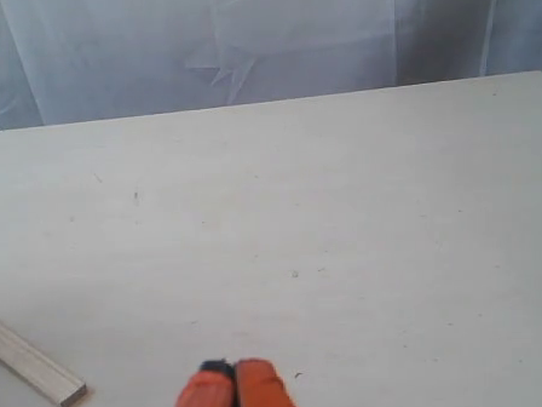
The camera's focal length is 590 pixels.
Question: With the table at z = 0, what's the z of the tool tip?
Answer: The drop is 6.6 inches.

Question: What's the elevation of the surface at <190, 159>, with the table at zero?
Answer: It's 0.0 inches up.

